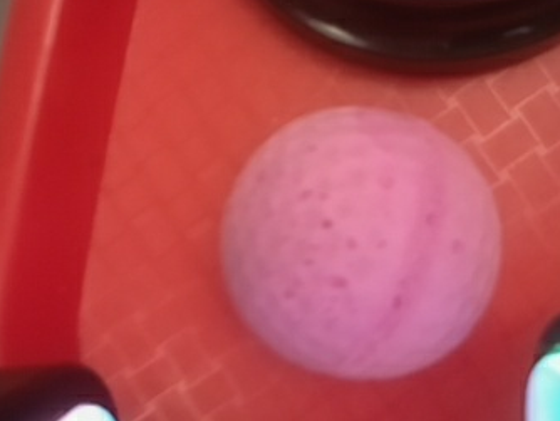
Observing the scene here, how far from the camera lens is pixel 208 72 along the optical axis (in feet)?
0.37

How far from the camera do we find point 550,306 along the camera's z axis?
0.10 m

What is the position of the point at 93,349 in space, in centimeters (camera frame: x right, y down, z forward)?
(-3.9, 2.9, 11.8)

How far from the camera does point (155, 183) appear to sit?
0.379 ft

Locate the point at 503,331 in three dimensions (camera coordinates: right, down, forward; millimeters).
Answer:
(42, 23, 101)

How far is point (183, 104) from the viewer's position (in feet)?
0.38

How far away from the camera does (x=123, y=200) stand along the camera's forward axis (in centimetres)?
11.7

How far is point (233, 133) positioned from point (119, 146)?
0.96 inches

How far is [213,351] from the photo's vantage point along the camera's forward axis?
0.11 meters

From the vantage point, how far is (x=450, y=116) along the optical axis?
0.339 ft

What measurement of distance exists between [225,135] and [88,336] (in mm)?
51

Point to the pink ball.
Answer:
(361, 242)

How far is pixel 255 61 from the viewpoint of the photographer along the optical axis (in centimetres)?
11.2

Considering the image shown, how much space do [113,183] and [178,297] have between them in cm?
2.7
